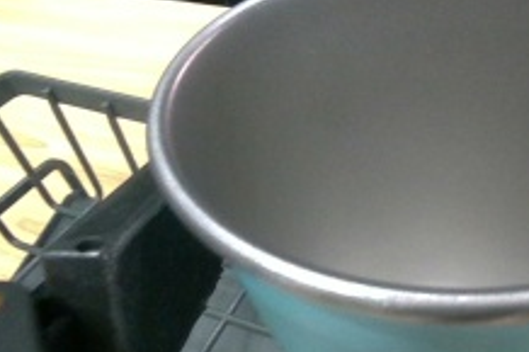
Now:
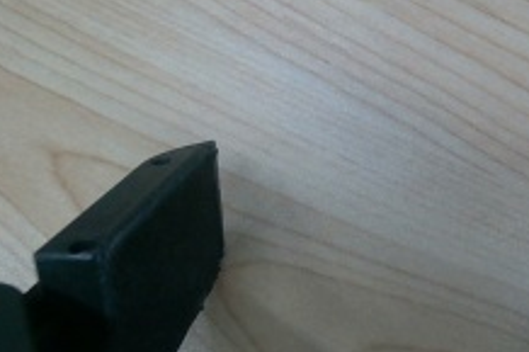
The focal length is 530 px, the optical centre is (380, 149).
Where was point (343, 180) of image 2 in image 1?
out of view
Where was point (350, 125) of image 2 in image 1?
out of view
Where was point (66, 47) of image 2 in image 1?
out of view
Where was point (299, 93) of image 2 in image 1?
out of view
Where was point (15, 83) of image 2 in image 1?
out of view
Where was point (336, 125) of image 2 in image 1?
out of view
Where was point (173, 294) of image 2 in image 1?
on the gripper
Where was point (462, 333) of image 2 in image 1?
out of view
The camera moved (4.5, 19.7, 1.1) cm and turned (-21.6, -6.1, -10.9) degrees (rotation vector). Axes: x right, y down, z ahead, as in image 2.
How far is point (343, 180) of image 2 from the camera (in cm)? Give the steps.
Same point in image 1: out of view, so can't triangulate
Depth ≈ 10.9 cm
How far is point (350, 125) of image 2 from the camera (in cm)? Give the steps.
Same point in image 1: out of view, so can't triangulate
Depth ≈ 11.5 cm
